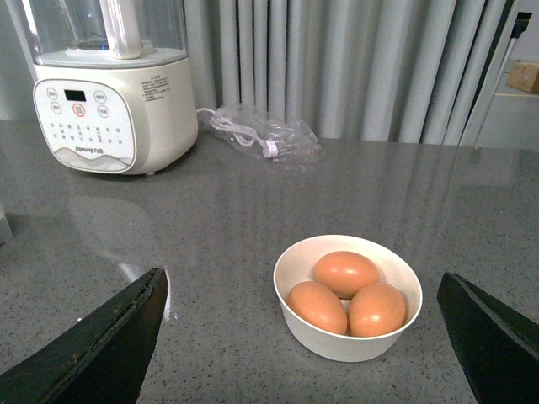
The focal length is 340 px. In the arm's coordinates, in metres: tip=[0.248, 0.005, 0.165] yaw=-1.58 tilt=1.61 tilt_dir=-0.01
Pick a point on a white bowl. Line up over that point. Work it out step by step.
White bowl: pixel (295, 267)
Where the gripper would land: below the image
Error right in the image ≈ 0.010 m
Error up in the image ≈ 0.165 m
Image right, in the arm's axes = (cos(yaw), sin(yaw)) = (cos(-1.58), sin(-1.58)) = (-0.009, -1.000)
Image up, in the arm's axes = (-sin(yaw), cos(yaw)) = (1.000, -0.009)
Move = error right · image right + error up · image up = 0.010 · (-0.009, -1.000) + 0.165 · (1.000, -0.009) = (0.165, -0.011) m
Goal = tip + move = (0.248, 0.005) + (0.165, -0.011) = (0.413, -0.006) m
Distance to move = √(0.165² + (-0.011)²) = 0.165 m
Lined up already (within 0.02 m)? 0.165 ≥ 0.02, so no
